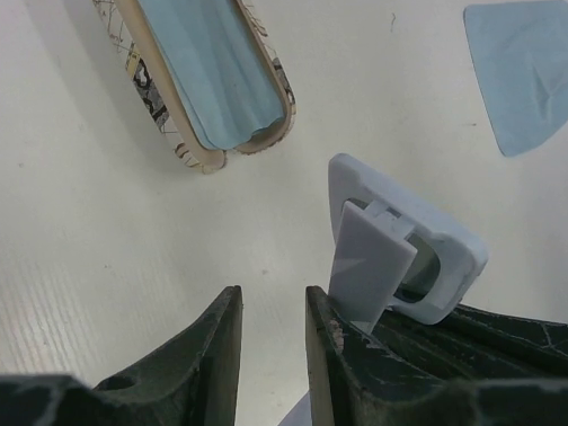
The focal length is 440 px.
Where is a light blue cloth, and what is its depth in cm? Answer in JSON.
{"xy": [527, 56], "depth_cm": 40.4}
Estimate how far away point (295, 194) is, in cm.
32.5
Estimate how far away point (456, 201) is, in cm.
37.0
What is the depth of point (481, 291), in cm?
37.3
